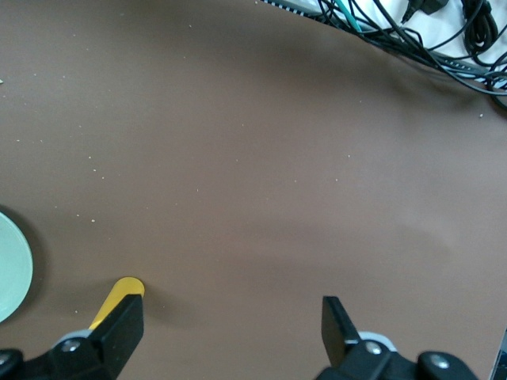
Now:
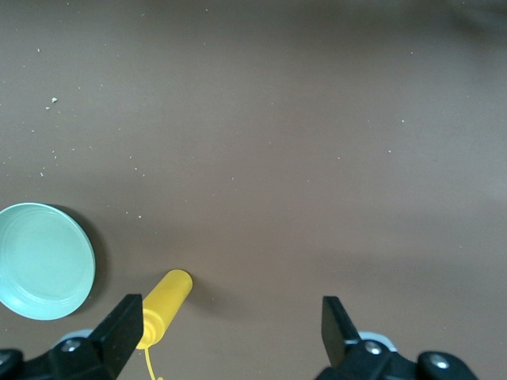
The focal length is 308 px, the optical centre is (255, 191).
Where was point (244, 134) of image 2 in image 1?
[213, 149]
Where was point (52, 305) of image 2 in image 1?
out of view
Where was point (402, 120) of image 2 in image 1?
[348, 155]
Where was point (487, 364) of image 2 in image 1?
hidden
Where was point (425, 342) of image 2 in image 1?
hidden
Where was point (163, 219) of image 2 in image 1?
[119, 225]
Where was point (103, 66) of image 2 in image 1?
[68, 58]
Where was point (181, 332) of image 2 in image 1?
hidden
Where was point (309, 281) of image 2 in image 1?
[259, 290]
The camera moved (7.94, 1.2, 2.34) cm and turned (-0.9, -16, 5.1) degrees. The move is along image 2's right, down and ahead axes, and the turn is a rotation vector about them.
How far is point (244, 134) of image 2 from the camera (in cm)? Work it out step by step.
Match in image 1: (213, 149)
Lens distortion: small
With the camera's turn undone = (213, 149) rotated by (0.9, 16, -5.1) degrees = (296, 144)
Shift in x = 296 - 244 = 52 px
Pixels from centre = 296 - 255 = 41 px
Depth = (focal length * move right - pixels from centre * move ahead) / shift = (308 * 7.94 - 41 * 2.34) / 52 = (2445.52 - 95.94) / 52 = 2349.58 / 52 = 45.2 cm
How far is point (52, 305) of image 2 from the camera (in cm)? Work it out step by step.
Match in image 1: out of view, so can't triangulate
Depth ~ 51.5 cm
